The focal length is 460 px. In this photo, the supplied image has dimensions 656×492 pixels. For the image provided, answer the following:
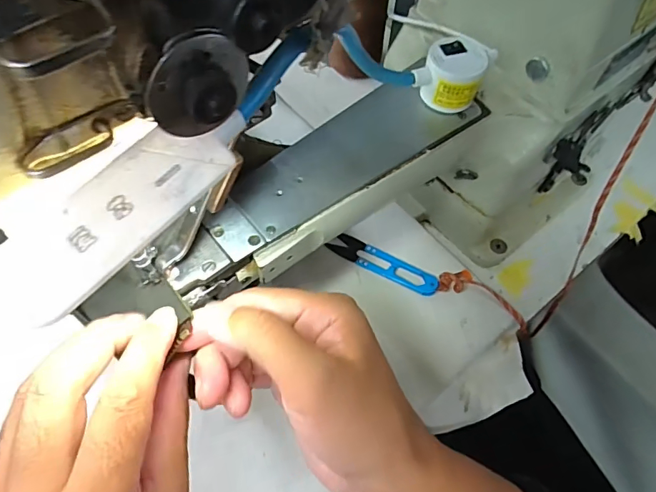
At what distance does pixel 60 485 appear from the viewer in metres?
0.17

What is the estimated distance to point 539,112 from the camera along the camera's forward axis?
0.993ft

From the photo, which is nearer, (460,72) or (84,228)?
(84,228)

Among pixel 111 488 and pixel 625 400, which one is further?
pixel 625 400

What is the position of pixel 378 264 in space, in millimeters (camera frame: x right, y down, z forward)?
(43, 16, 396)

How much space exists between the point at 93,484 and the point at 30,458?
25 millimetres

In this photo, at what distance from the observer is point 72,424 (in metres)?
0.18

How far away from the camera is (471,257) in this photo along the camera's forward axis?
42.3 centimetres

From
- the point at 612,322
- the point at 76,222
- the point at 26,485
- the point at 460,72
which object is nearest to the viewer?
the point at 76,222

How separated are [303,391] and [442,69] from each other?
0.20m

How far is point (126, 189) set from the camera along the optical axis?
0.13m

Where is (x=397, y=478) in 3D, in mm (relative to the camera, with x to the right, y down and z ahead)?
(32, 105, 210)

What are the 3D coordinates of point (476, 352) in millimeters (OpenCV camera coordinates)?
(119, 85, 372)

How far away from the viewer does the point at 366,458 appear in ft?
0.68

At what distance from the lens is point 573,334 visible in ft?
2.05

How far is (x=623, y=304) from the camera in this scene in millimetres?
619

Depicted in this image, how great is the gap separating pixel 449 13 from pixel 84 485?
0.34 meters

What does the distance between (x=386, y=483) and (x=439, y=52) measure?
0.793ft

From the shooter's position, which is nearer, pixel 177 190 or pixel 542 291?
pixel 177 190

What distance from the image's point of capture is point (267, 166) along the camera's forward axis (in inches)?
10.98

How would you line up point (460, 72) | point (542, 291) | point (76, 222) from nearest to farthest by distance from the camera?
point (76, 222)
point (460, 72)
point (542, 291)

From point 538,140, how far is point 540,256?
0.15 m

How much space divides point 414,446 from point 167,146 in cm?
16.8
